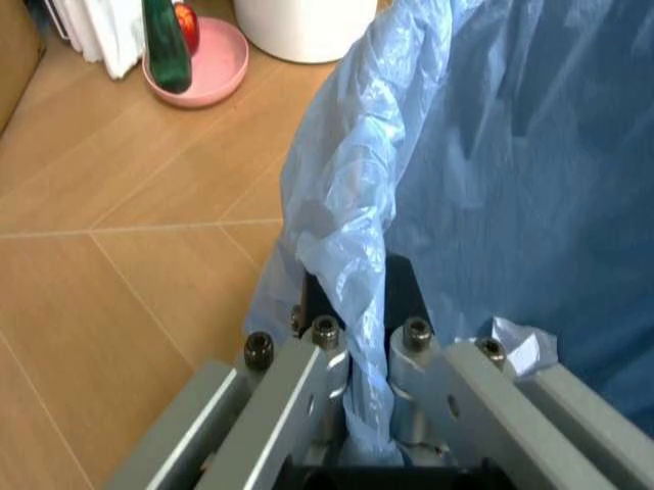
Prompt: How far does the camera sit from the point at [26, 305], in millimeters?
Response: Its depth is about 456 millimeters.

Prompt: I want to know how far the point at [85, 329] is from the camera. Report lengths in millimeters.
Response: I'd estimate 448 millimeters.

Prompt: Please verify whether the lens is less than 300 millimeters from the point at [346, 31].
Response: No

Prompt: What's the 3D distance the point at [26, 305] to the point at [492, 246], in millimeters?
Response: Just about 585 millimeters.

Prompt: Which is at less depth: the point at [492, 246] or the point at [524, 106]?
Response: It's the point at [524, 106].

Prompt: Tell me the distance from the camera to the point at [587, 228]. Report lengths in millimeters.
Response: Somewhere near 190 millimeters.

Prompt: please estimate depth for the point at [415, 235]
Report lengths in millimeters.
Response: 215 millimeters, roughly.

